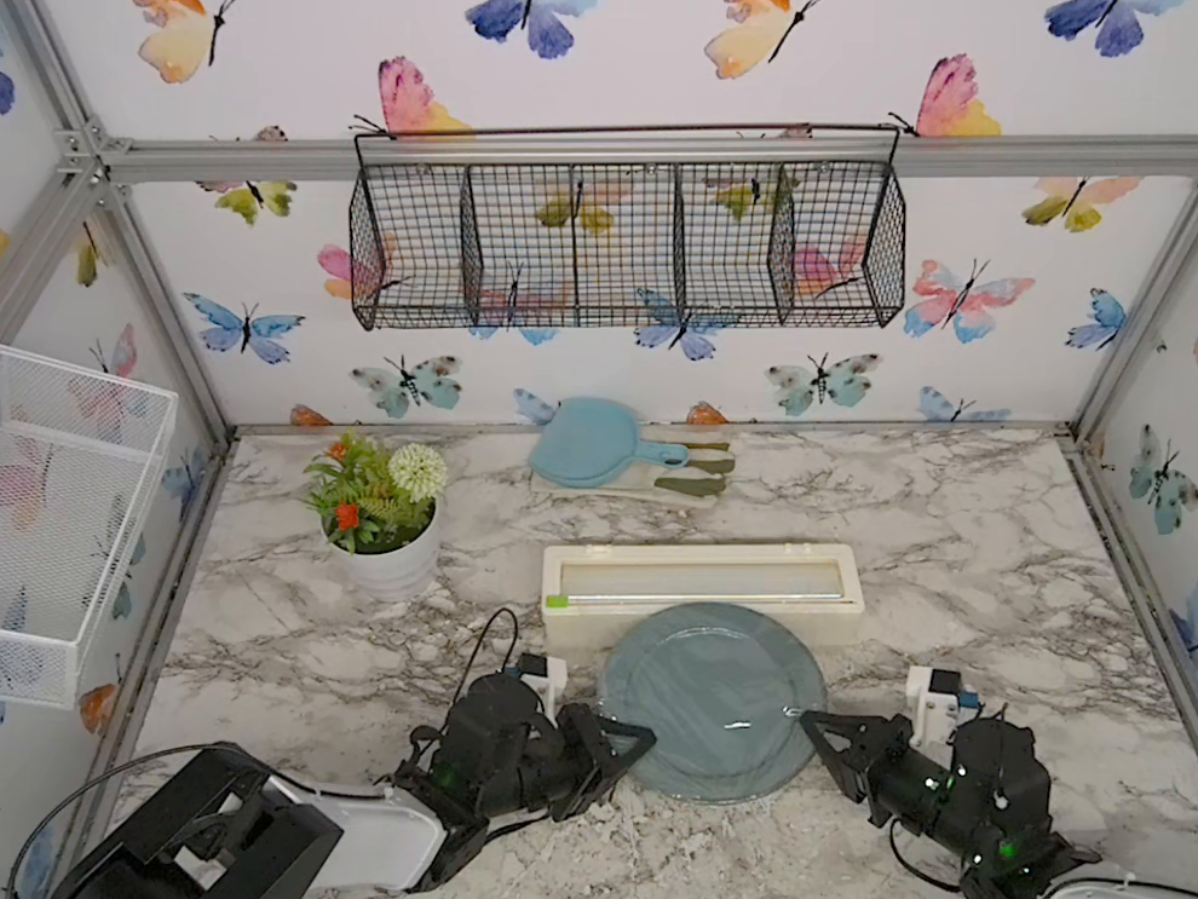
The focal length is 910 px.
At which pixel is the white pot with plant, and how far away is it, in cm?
(378, 512), 94.9 cm
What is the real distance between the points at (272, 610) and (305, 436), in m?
0.298
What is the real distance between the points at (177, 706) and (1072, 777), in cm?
93.6
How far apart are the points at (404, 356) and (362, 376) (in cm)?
6.7
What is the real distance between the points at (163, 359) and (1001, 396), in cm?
108.4
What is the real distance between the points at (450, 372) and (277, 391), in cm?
23.2
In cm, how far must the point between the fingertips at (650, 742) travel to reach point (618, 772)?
7.7
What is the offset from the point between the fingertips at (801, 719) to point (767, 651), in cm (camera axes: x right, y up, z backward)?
-2.2, 5.6, -5.6
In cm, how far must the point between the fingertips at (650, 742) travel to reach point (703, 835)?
11.1
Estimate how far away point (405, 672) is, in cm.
100.1
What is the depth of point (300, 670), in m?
1.005
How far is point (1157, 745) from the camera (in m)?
0.949
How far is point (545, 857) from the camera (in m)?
0.874
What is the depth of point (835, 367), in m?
1.202
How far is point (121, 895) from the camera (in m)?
0.462
